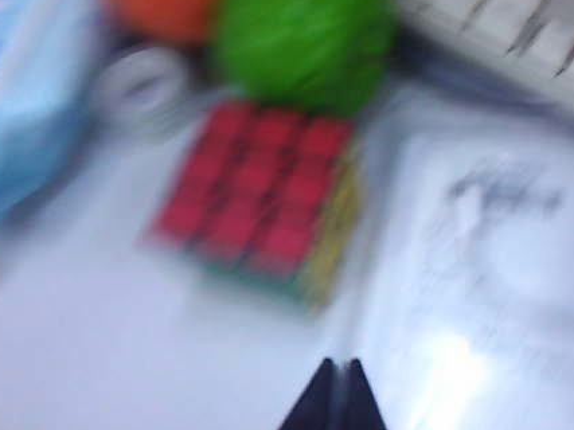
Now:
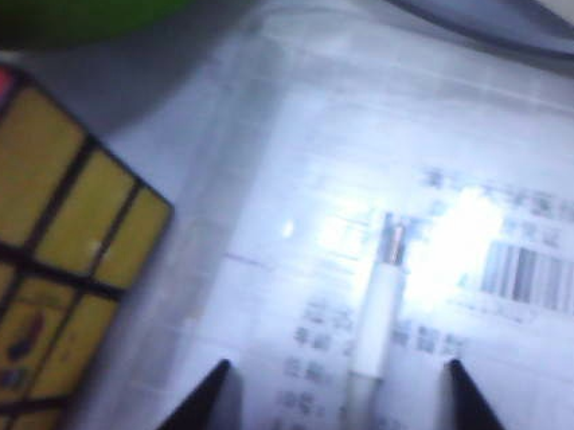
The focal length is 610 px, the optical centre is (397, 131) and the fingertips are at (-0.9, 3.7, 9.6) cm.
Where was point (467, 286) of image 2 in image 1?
[500, 200]
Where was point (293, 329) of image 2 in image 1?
[427, 225]
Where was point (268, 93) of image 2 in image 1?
[397, 146]
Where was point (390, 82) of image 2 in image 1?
[454, 135]
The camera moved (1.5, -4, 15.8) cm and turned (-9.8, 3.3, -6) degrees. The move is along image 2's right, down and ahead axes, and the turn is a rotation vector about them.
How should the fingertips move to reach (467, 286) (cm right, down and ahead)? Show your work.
Same point in image 1: (500, 200)
Lens distortion: small
Corrected for the turn = (500, 200) rotated by (9.8, -3.3, 6) degrees = (461, 104)
Shift in y = 104 - 286 = -182 px
Pixels from centre = 104 - 131 = -27 px
Depth = (focal length · move down - pixels from centre · move ahead) / shift = (610 · (-4) - (-27) · 15.8) / (-182) = (-2440 - (-426.6)) / (-182) = -2013.4 / (-182) = 11.1 cm
Right of the camera = (x - centre x) · depth / focal length = (467 - 397) · 11.1 / 610 = 1.3 cm
Down from the camera = (y - centre y) · depth / focal length = (286 - 131) · 11.1 / 610 = 2.8 cm
Offset = (right, down, depth) - fingertips = (1.3, 2.8, 11.1) - (-0.9, 3.7, 9.6) = (2.2, -0.9, 1.5) cm
Would the fingertips close on that exact spot? no
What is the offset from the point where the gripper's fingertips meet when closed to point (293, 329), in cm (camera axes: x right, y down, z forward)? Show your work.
Same point in image 1: (427, 225)
Lens distortion: small
Corrected for the turn = (427, 225) rotated by (9.8, -3.3, 6) degrees = (387, 121)
Shift in y = 121 - 329 = -208 px
Pixels from centre = 121 - 131 = -10 px
Depth = (focal length · move down - pixels from centre · move ahead) / shift = (610 · (-4) - (-10) · 15.8) / (-208) = (-2440 - (-158)) / (-208) = -2282 / (-208) = 11.0 cm
Right of the camera = (x - centre x) · depth / focal length = (293 - 397) · 11.0 / 610 = -1.9 cm
Down from the camera = (y - centre y) · depth / focal length = (329 - 131) · 11.0 / 610 = 3.6 cm
Offset = (right, down, depth) - fingertips = (-1.9, 3.6, 11.0) - (-0.9, 3.7, 9.6) = (-1.0, -0.1, 1.4) cm
Would the fingertips close on that exact spot? maybe
